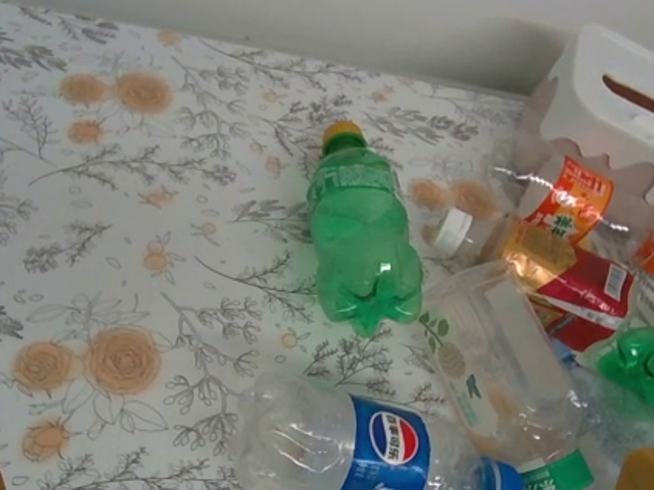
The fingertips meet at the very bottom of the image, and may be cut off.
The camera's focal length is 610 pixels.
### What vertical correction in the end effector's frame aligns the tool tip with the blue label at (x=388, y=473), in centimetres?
Down 14.2 cm

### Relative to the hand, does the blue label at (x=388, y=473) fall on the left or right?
Right

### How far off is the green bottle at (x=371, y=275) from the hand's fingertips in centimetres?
24.5 cm

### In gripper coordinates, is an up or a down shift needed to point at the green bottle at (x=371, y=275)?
Down

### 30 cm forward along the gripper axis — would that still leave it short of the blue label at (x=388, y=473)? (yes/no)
No

